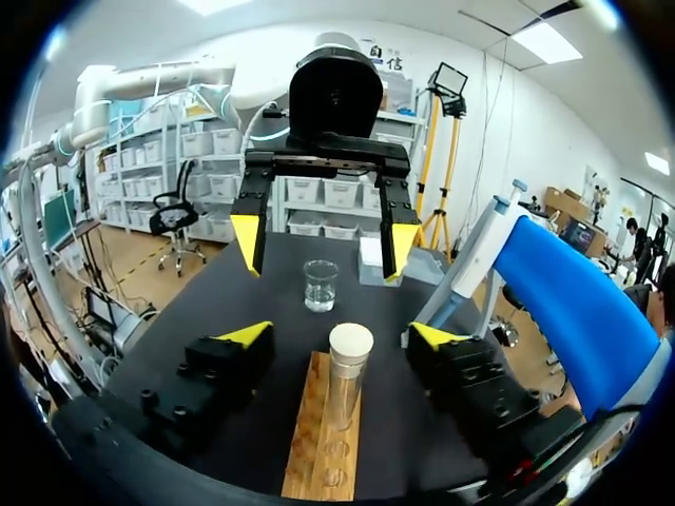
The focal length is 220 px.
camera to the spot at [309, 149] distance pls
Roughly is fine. 6 in
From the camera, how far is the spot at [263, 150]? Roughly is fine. 6 in
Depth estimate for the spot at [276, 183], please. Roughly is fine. 71 in
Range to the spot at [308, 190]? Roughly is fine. 71 in
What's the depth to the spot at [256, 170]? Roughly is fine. 6 in
